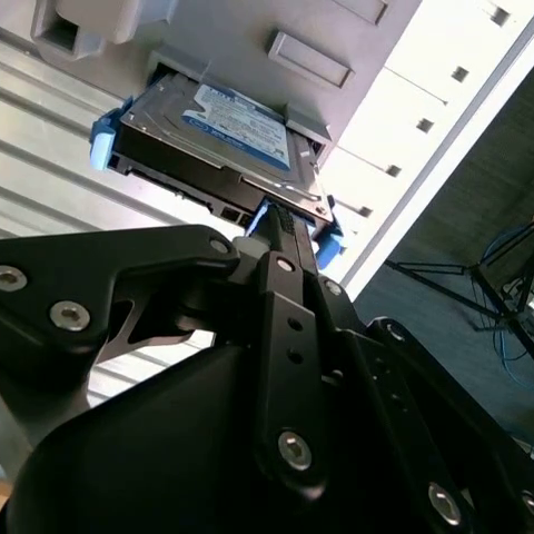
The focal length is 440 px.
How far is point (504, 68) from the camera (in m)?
0.303
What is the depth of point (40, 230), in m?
0.380
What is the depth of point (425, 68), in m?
0.303
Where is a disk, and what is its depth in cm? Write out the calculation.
Pixel: (229, 134)
Edges: (129, 109), (326, 198)
Size in pixels = √((326 − 129)² + (198 − 109)²) = 216 px
Actual size ≈ 9.9 cm
Depth = focal length × actual size ÷ size in pixels = 440 × 9.9 ÷ 216 = 20.2 cm
